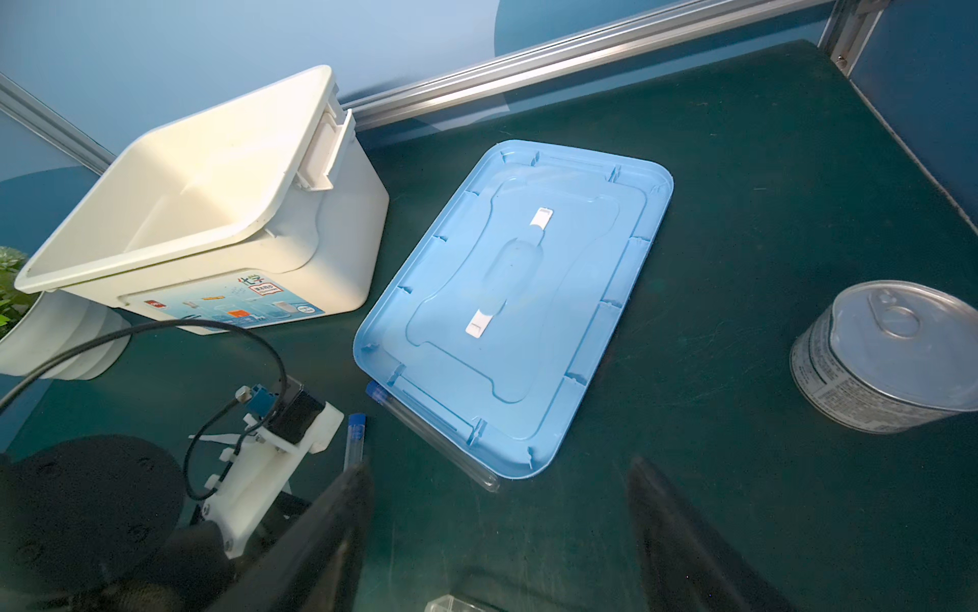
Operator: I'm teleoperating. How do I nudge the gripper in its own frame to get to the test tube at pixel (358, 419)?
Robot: 5.2 inches to the left / 7.3 inches down / 7.4 inches forward
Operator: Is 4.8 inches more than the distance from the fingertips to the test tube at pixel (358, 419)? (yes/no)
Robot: No
